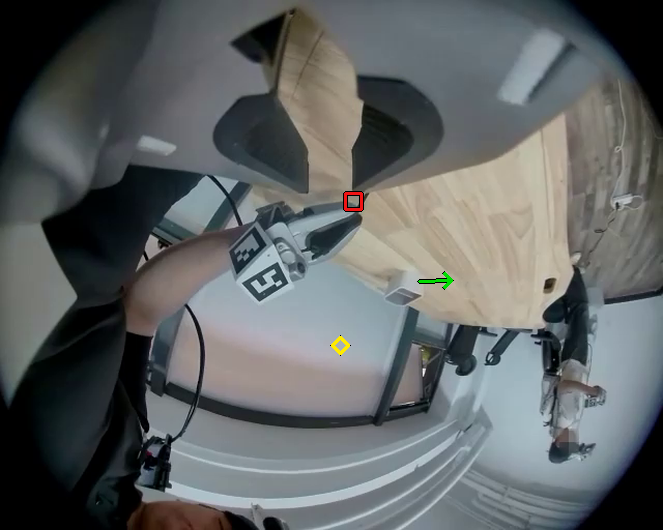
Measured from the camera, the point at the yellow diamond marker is 43.3in away.
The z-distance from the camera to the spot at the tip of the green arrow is 16.6in.
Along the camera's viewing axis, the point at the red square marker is 11.4in out.
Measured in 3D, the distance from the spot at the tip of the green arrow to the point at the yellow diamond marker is 36.5in.
